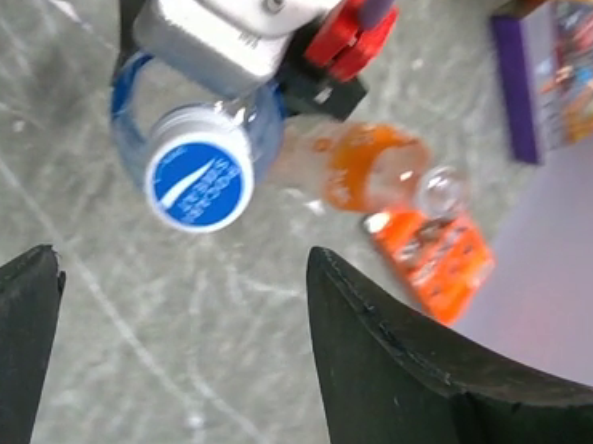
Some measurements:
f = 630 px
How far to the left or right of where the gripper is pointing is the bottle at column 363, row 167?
100 millimetres right.
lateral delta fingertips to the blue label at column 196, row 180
3 millimetres right.
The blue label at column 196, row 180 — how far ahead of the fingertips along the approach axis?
29 millimetres.
